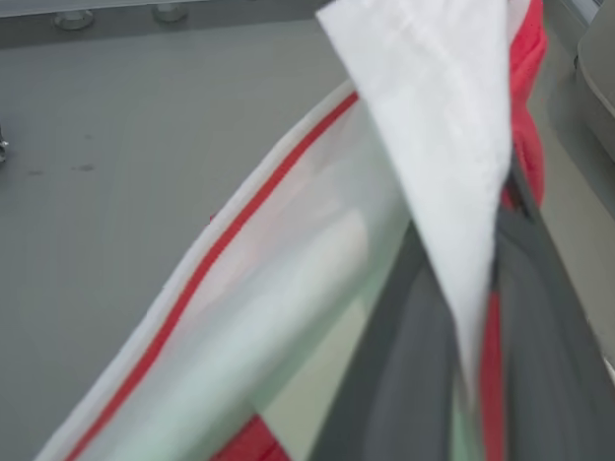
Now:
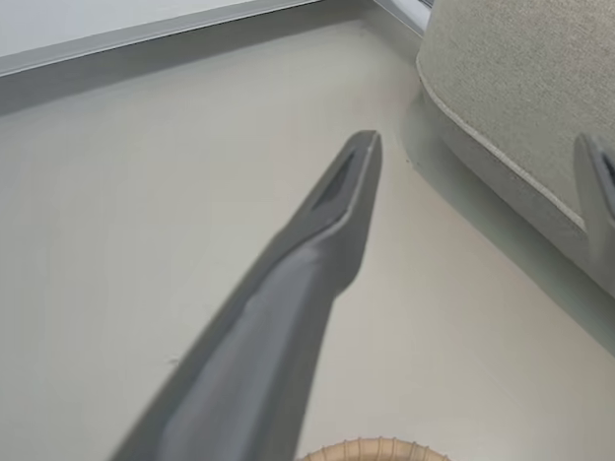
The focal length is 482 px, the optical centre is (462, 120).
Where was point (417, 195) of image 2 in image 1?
[552, 154]
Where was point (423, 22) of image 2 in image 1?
[589, 15]
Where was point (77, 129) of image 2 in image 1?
[323, 44]
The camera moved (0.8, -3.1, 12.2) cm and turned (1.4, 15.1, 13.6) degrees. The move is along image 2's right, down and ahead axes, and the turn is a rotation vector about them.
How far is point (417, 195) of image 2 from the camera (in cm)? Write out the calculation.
Same point in image 1: (552, 154)
Lens distortion: small
Corrected for the turn = (552, 154) rotated by (-1.4, -15.1, -13.6) degrees = (432, 158)
Shift in y = 158 − 195 = -37 px
Pixels from centre = 158 − 120 = 38 px
Depth = (focal length × move down − pixels from centre × move ahead) ÷ shift = (482 × (-3.1) − 38 × 12.2) ÷ (-37) = (-1494.2 − 463.6) ÷ (-37) = -1957.8 ÷ (-37) = 52.9 cm
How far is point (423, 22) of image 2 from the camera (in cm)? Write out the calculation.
Same point in image 1: (589, 15)
Lens distortion: small
Corrected for the turn = (589, 15) rotated by (-1.4, -15.1, -13.6) degrees = (434, 19)
Shift in x = 434 − 423 = 11 px
Pixels from centre = 434 − 462 = -28 px
Depth = (focal length × move right − pixels from centre × move ahead) ÷ shift = (482 × 0.8 − (-28) × 12.2) ÷ 11 = (385.6 − (-341.6)) ÷ 11 = 727.2 ÷ 11 = 66.1 cm
